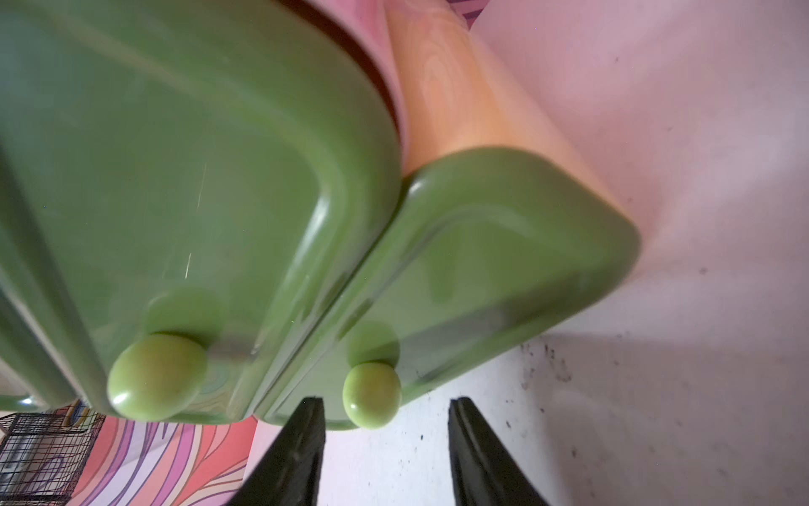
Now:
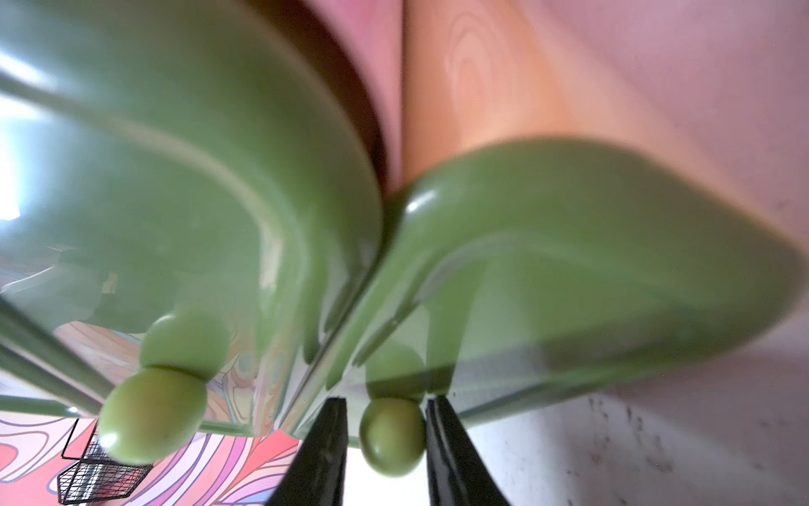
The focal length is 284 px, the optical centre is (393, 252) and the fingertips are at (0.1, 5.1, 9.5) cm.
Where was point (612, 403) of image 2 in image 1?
[535, 344]
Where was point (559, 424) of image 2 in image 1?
[500, 368]
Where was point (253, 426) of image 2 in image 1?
[228, 410]
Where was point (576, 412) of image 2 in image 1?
[512, 356]
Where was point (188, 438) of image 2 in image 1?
[190, 396]
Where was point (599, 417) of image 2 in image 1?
[527, 356]
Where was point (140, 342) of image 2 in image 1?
[147, 310]
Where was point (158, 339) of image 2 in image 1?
[167, 306]
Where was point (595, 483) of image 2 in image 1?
[524, 403]
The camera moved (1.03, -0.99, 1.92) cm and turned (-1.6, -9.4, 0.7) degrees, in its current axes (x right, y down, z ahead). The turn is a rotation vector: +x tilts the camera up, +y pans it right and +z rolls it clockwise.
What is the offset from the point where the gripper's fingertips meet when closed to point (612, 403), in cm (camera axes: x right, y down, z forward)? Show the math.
Match in image 1: (535, 344)
Lens distortion: small
With the camera's turn undone = (535, 344) rotated by (1.6, 9.4, -0.7) degrees = (599, 342)
Shift in y = 342 − 403 = -61 px
Pixels from centre = 342 − 252 = 90 px
Depth = (focal length × move down − pixels from centre × move ahead) ÷ shift = (284 × (-0.99) − 90 × 1.92) ÷ (-61) = (-281.16 − 172.8) ÷ (-61) = -453.96 ÷ (-61) = 7.4 cm
Right of the camera ≈ 5.8 cm
Down from the camera ≈ 3.7 cm
Offset = (right, down, depth) − fingertips = (5.8, 3.7, 7.4) − (0.1, 5.1, 9.5) = (5.7, -1.4, -2.1) cm
Between the fingers? no
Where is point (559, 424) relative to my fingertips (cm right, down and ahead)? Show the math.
Match in image 1: (500, 368)
Lens distortion: small
With the camera's turn undone = (500, 368) rotated by (1.6, 9.4, -0.7) degrees = (557, 366)
Shift in y = 366 − 424 = -58 px
Pixels from centre = 366 − 252 = 114 px
Depth = (focal length × move down − pixels from centre × move ahead) ÷ shift = (284 × (-0.99) − 114 × 1.92) ÷ (-58) = (-281.16 − 218.88) ÷ (-58) = -500.04 ÷ (-58) = 8.6 cm
Right of the camera ≈ 5.1 cm
Down from the camera ≈ 4.9 cm
Offset = (right, down, depth) − fingertips = (5.1, 4.9, 8.6) − (0.1, 5.1, 9.5) = (5.0, -0.2, -0.9) cm
Between the fingers? no
